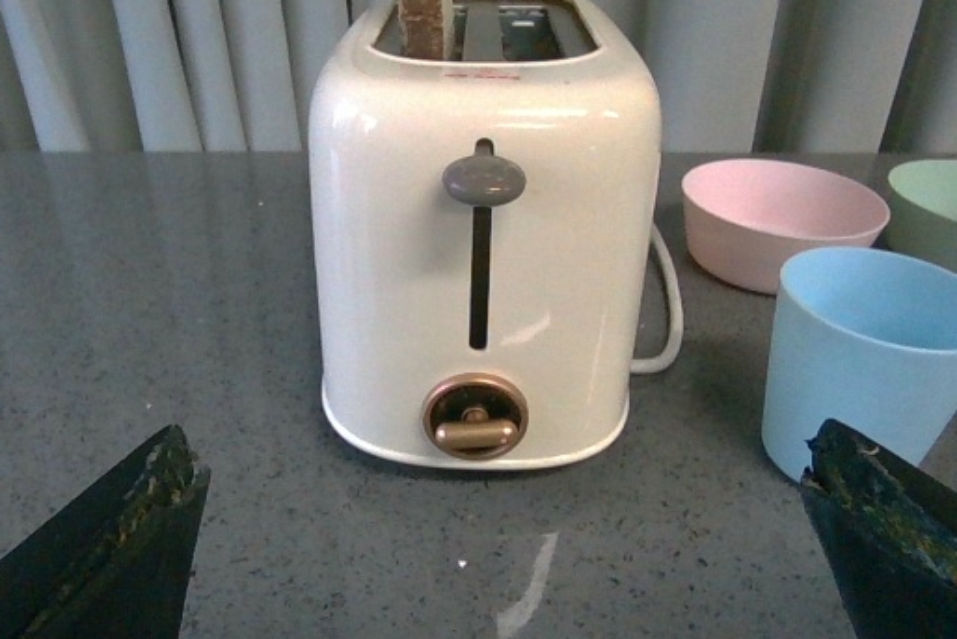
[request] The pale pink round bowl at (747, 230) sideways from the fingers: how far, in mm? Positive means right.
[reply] 169
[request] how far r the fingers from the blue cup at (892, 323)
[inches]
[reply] 10.9
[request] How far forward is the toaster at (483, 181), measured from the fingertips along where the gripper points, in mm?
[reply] 113
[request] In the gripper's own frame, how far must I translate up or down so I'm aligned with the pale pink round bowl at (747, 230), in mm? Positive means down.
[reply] 110
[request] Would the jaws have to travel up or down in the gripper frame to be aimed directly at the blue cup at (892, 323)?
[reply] down
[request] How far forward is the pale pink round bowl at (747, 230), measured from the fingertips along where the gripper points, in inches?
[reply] 11.2
